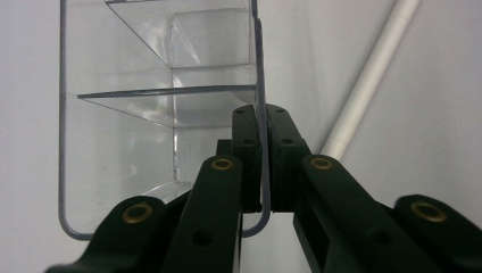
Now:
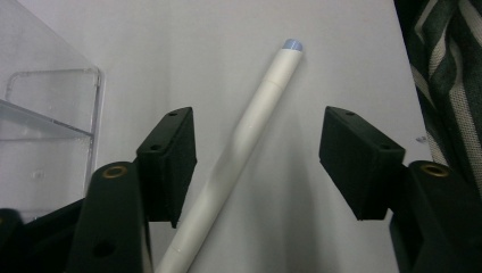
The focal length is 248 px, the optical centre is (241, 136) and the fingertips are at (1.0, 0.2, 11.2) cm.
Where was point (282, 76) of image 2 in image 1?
[410, 10]
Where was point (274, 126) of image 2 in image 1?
[398, 53]
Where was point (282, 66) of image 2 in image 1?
[410, 0]
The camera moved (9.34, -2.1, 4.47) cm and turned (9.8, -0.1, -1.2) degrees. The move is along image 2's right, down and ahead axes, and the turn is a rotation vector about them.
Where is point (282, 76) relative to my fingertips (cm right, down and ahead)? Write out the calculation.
In image 1: (410, 10)
Lens distortion: small
Without the rotation = (410, 10) rotated by (-9.8, 0.1, 1.2) degrees = (401, 63)
Shift in x = 401 - 282 = 119 px
Pixels from centre = 401 - 241 = 160 px
Depth = (focal length · move right - pixels from centre · move ahead) / shift = (248 · 9.34 - 160 · 4.47) / 119 = (2316.32 - 715.2) / 119 = 1601.12 / 119 = 13.5 cm
Right of the camera = (x - centre x) · depth / focal length = (282 - 241) · 13.5 / 248 = 2.2 cm
Down from the camera = (y - centre y) · depth / focal length = (76 - 136) · 13.5 / 248 = -3.3 cm
Offset = (right, down, depth) - fingertips = (2.2, -3.3, 13.5) - (1.0, 0.2, 11.2) = (1.2, -3.5, 2.3) cm
Is that point where the fingertips would close? no
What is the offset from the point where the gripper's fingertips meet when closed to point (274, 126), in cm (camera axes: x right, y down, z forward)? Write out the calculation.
In image 1: (398, 53)
Lens distortion: small
Without the rotation = (398, 53) rotated by (-9.8, 0.1, 1.2) degrees = (394, 101)
Shift in x = 394 - 274 = 120 px
Pixels from centre = 394 - 241 = 153 px
Depth = (focal length · move right - pixels from centre · move ahead) / shift = (248 · 9.34 - 153 · 4.47) / 120 = (2316.32 - 683.91) / 120 = 1632.41 / 120 = 13.6 cm
Right of the camera = (x - centre x) · depth / focal length = (274 - 241) · 13.6 / 248 = 1.8 cm
Down from the camera = (y - centre y) · depth / focal length = (126 - 136) · 13.6 / 248 = -0.5 cm
Offset = (right, down, depth) - fingertips = (1.8, -0.5, 13.6) - (1.0, 0.2, 11.2) = (0.8, -0.7, 2.4) cm
Is that point where the fingertips would close? no
